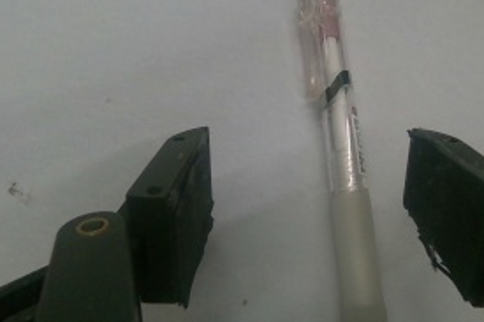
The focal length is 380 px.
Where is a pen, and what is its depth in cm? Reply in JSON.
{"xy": [326, 74], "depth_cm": 12.9}
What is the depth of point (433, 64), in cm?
14.7
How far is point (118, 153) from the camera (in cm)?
11.5
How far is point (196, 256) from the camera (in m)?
0.082
